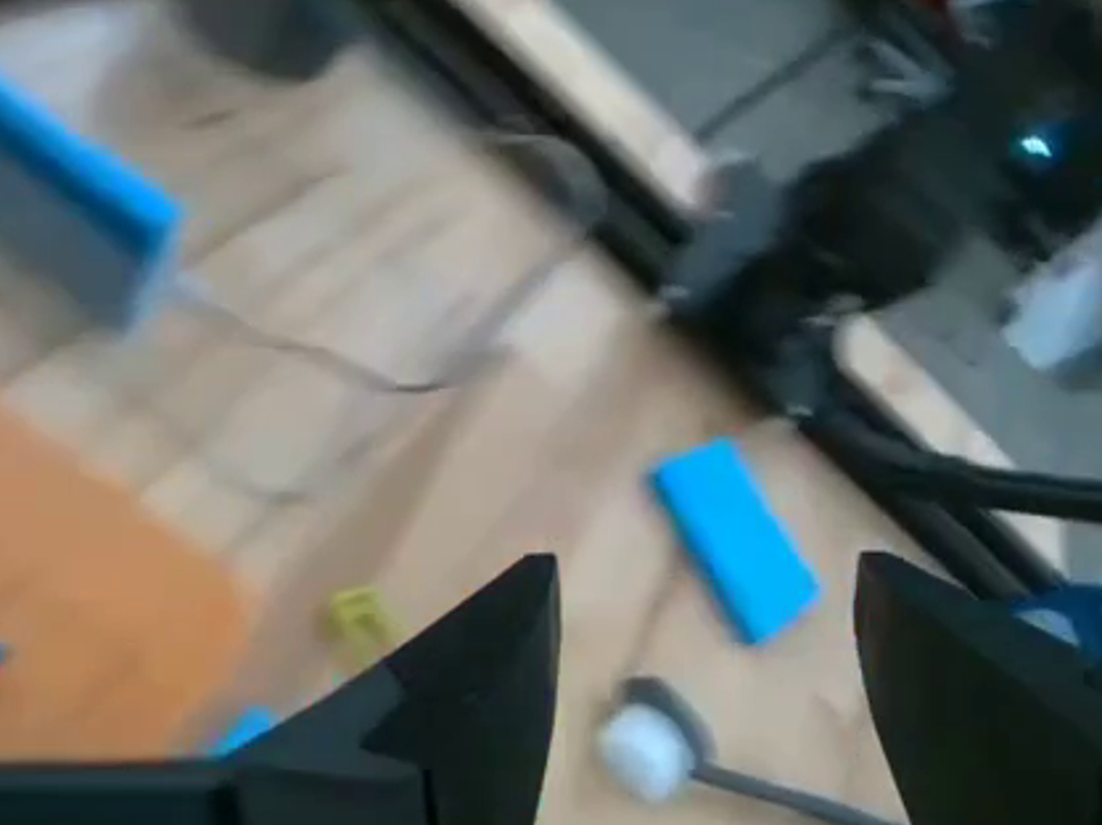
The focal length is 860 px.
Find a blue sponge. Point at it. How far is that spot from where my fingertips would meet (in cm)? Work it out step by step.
Where the fingertips would meet: at (714, 599), depth ≈ 11.0 cm
Blue sponge: at (730, 532), depth ≈ 45.4 cm
Ahead = object depth - fingertip depth = 45.4 - 11.0 = 34.4 cm
Right of the fingertips ≈ 4.0 cm
Down from the fingertips ≈ 2.5 cm
Total distance = √(ahead² + right² + down²) = √(34.4² + 4.0² + 2.5²) = 34.7 cm
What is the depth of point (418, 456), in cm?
37.6
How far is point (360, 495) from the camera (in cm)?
34.9
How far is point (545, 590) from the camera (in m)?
0.094
